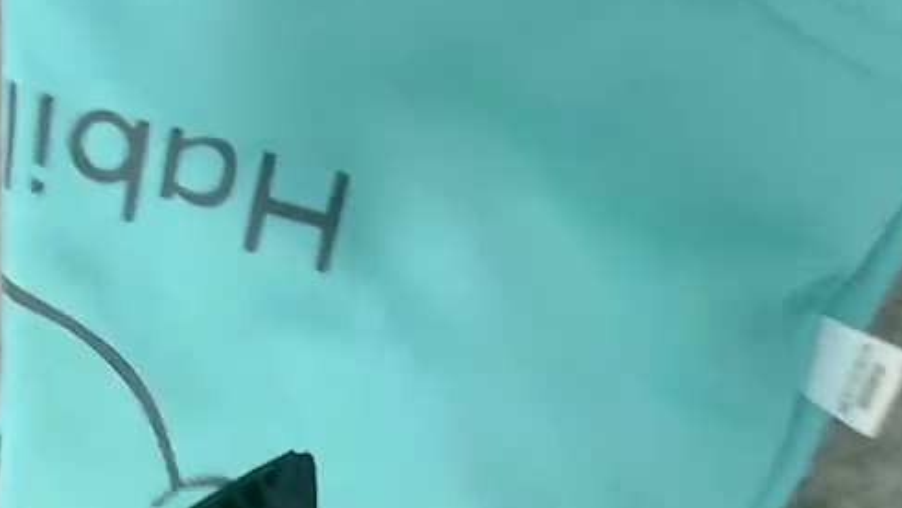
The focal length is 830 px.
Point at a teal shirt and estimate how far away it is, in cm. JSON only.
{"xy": [503, 179], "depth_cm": 16.2}
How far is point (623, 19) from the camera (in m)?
0.151
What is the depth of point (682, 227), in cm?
16.1
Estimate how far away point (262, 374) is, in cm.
18.0
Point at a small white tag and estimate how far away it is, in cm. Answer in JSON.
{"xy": [853, 381], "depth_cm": 16.4}
